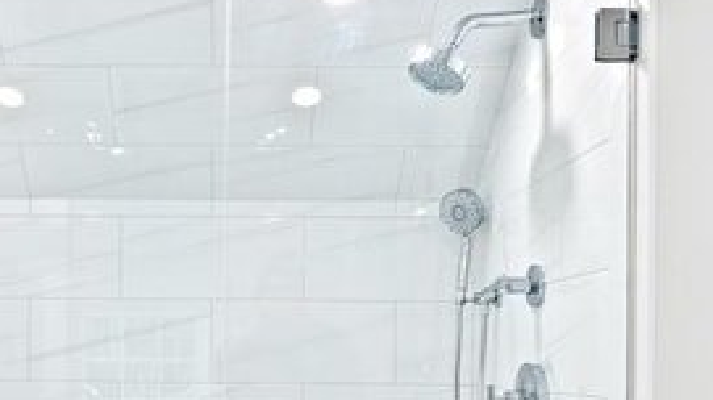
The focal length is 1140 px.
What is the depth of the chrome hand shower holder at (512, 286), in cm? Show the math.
Opposite edges: (470, 294), (545, 297)
True size ≈ 14.1 cm
Size in the image = √((545 − 470)² + (297 − 294)²) = 75 px
Distance from the camera = focal length × true size / size in the image = 1140 × 14.1 / 75 = 214.3 cm
